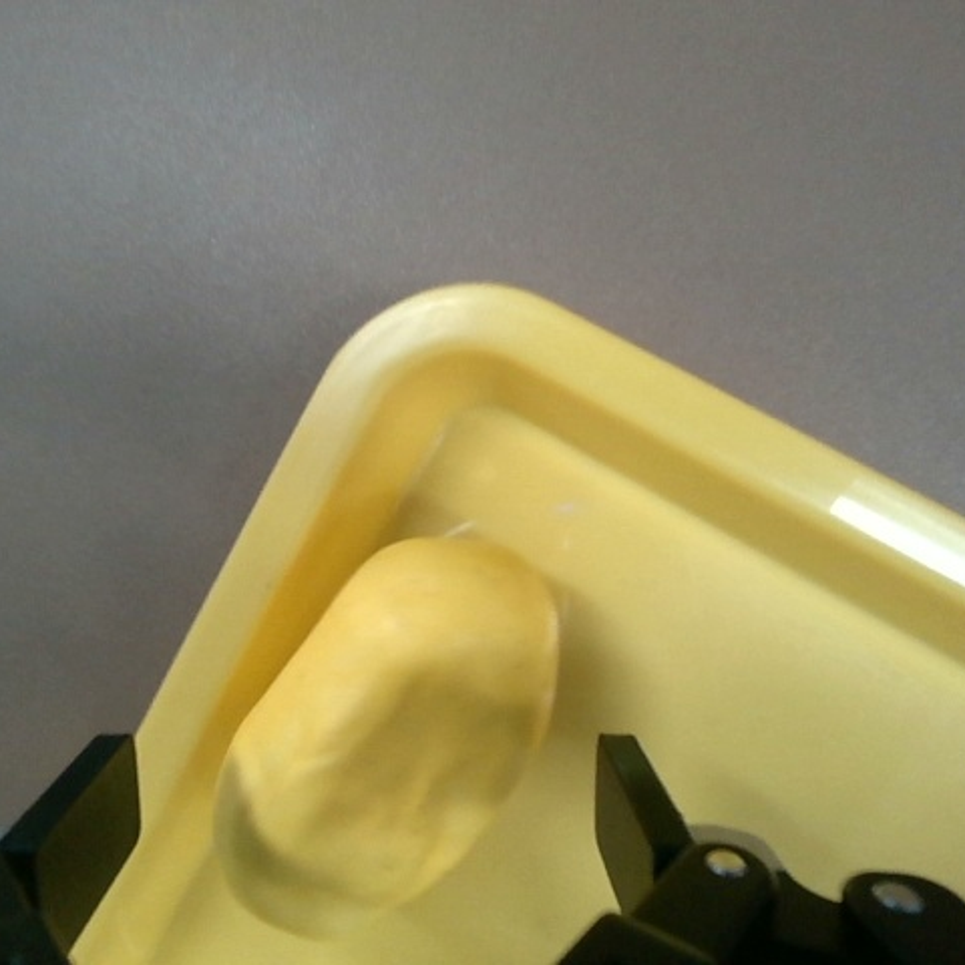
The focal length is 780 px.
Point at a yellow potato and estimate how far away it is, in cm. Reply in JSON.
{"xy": [401, 724], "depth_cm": 16.1}
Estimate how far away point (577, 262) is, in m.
0.191
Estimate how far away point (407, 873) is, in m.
0.173
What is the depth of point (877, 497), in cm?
15.4
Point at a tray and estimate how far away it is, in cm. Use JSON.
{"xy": [825, 654], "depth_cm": 18.1}
